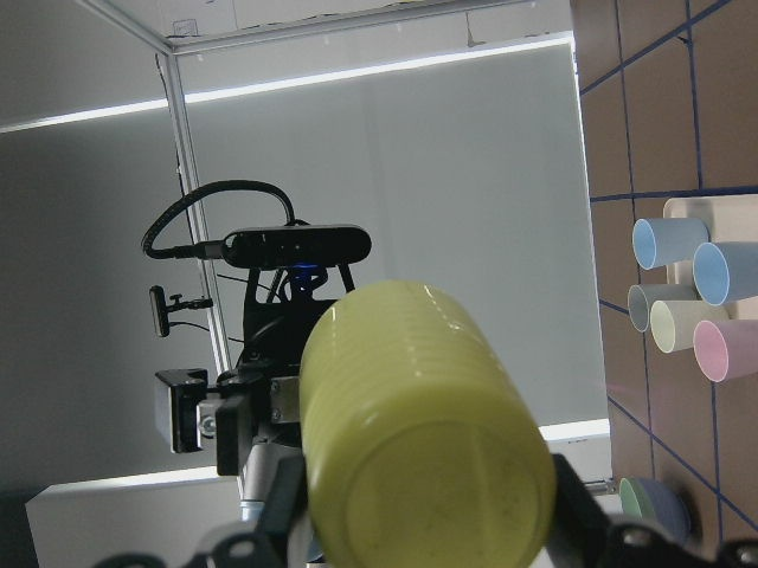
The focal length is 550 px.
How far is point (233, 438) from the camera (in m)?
0.196
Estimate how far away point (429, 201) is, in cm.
218.9
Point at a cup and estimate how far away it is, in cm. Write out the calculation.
Position in the image: (661, 241)
Edge pixels: (669, 218), (671, 261)
Size in pixels = √((671 − 669)² + (261 − 218)²) = 43 px
True size ≈ 6.4 cm
Distance from the camera = focal length × true size / size in pixels = 550 × 6.4 / 43 = 81.9 cm
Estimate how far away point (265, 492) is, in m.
0.322
